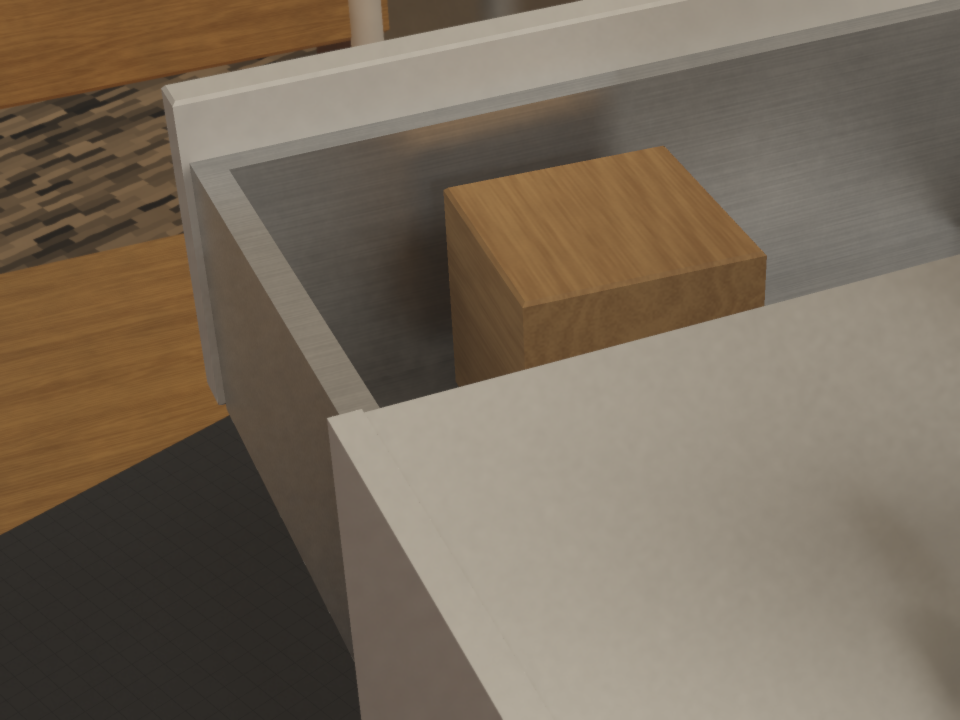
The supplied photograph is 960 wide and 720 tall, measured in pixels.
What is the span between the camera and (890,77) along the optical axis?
1.668 feet

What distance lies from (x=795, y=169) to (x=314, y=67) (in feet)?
0.478

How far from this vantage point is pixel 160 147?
2740 mm

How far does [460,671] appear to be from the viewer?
264 millimetres

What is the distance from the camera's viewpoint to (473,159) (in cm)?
47.0

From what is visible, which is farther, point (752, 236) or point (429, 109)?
point (752, 236)

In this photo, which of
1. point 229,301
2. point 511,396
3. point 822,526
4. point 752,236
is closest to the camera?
point 822,526

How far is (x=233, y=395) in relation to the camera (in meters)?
0.473

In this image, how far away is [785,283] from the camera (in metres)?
0.525

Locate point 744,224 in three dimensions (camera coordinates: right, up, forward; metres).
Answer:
(0.076, 0.039, 0.516)

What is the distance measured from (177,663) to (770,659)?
1.593ft

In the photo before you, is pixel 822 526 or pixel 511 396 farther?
pixel 511 396

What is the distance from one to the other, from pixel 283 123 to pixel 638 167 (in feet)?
0.297

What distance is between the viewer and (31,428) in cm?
133.6

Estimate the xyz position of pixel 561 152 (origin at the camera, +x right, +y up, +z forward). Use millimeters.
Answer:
(22, 55, 479)

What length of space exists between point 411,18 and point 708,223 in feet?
3.921

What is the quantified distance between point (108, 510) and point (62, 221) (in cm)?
183.7

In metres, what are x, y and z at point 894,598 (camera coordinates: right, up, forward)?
(0.061, -0.035, 0.266)

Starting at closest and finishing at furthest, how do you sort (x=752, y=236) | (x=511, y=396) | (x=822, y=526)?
1. (x=822, y=526)
2. (x=511, y=396)
3. (x=752, y=236)

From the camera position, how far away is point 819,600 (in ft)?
0.874

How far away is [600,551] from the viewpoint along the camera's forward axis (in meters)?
0.278

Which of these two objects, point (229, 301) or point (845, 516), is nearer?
point (845, 516)

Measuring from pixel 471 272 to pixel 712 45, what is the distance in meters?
0.101
